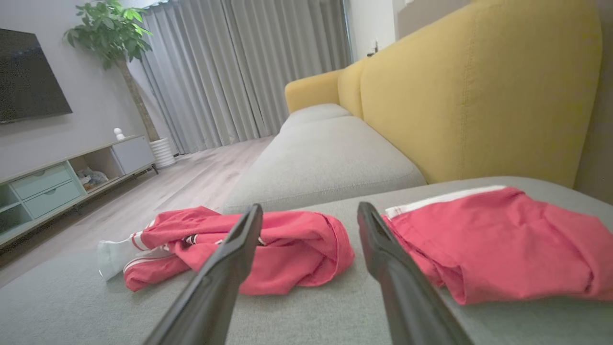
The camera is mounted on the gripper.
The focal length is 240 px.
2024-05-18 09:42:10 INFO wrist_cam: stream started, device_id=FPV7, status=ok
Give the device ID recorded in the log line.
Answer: The device ID is FPV7.
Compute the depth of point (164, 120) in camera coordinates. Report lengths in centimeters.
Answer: 360cm.
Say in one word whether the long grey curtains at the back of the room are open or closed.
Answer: Closed
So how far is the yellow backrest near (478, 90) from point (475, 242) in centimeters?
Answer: 40cm.
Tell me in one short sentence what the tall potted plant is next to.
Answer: The tall potted plant is next to the grey curtains.
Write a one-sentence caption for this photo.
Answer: A gripper reaches towards crumpled red clothing on a sofa in a living room.
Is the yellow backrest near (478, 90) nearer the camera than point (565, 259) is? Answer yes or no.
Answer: No.
